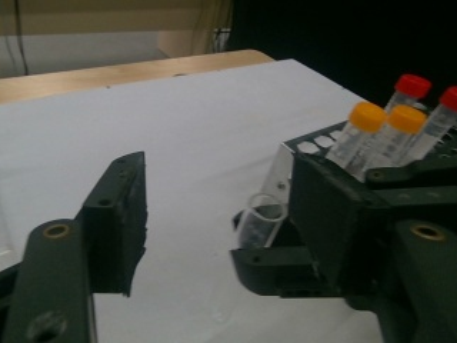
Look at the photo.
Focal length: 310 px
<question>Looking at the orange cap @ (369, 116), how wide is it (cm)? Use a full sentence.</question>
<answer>The breadth of the orange cap @ (369, 116) is about 1.9 cm.</answer>
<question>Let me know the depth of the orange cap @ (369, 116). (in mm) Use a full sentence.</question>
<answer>The distance from the camera to the orange cap @ (369, 116) is 198 mm.</answer>
